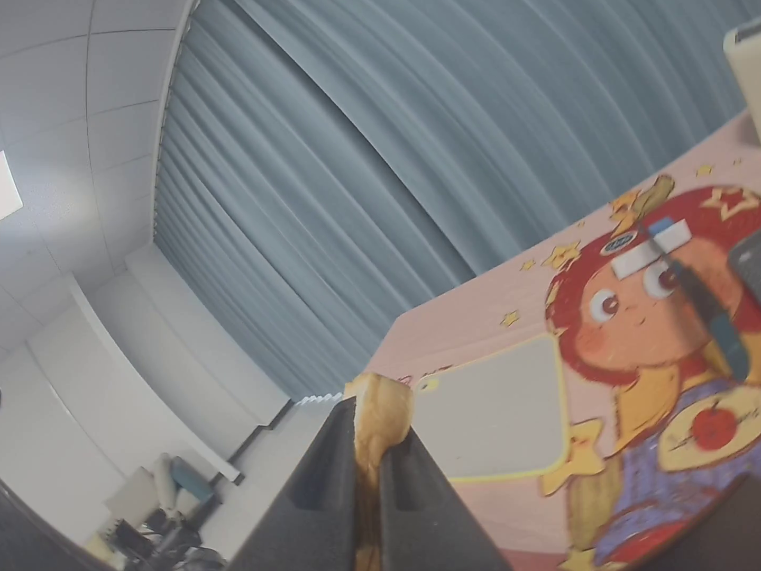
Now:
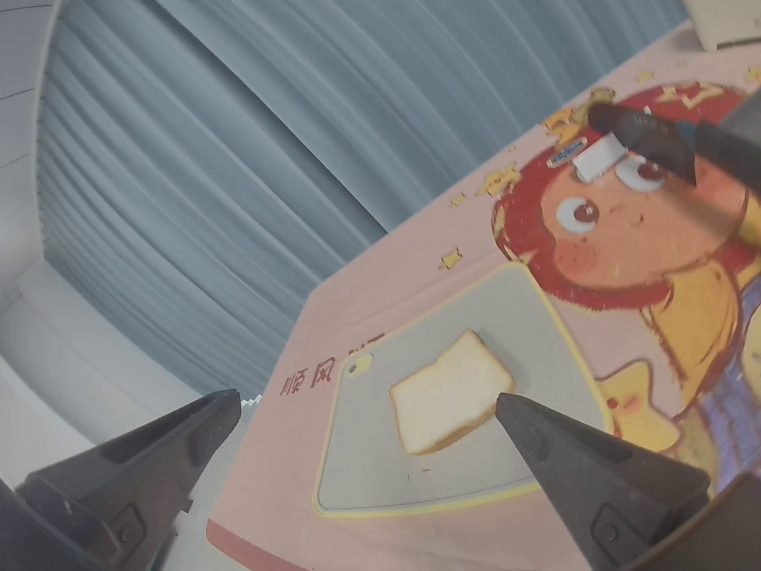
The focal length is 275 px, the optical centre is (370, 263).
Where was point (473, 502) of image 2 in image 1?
[479, 480]
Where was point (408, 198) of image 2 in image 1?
[493, 239]
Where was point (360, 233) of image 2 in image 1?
[447, 267]
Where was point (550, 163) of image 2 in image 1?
[603, 250]
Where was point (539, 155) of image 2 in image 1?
[598, 239]
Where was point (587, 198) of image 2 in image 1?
[615, 293]
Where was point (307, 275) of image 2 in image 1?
[395, 297]
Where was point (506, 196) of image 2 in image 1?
[563, 273]
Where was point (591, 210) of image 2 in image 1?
[614, 304]
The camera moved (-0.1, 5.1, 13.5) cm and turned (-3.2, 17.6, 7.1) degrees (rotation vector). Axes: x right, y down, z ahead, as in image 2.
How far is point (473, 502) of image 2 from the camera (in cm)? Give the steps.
In image 1: (479, 480)
Lens distortion: too large to triangulate
Depth by eye ≈ 12.9 cm
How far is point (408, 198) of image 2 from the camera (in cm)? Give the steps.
In image 1: (493, 239)
Lens distortion: small
With the camera's turn undone = (493, 239) rotated by (3.2, -17.6, -7.1) degrees = (398, 217)
Shift in y = 217 - 198 = 19 px
Pixels from centre = 217 - 263 = -46 px
Depth = (focal length * move down - pixels from centre * move ahead) / shift = (275 * 5.1 - (-46) * 13.5) / 19 = (1402.5 - (-621)) / 19 = 2023.5 / 19 = 106.5 cm
